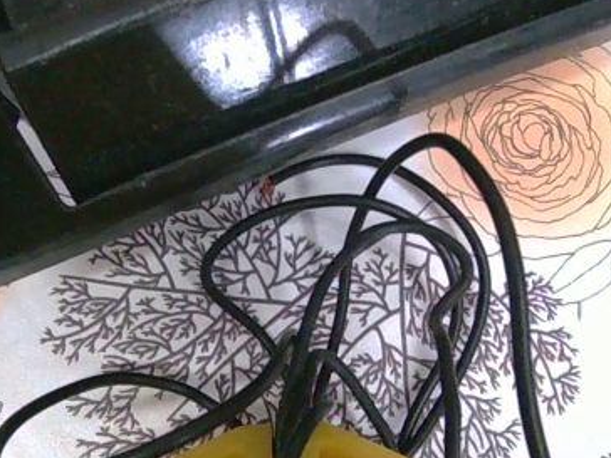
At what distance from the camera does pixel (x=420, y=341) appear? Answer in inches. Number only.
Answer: 4.3
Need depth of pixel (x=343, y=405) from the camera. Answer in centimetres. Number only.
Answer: 10.5
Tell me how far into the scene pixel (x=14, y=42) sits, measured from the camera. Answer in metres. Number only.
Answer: 0.064
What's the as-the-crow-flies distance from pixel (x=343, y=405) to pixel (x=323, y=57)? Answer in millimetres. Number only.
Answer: 56
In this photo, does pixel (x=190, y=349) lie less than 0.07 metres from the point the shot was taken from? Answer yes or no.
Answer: No
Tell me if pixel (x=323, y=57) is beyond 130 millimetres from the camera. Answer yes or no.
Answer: No
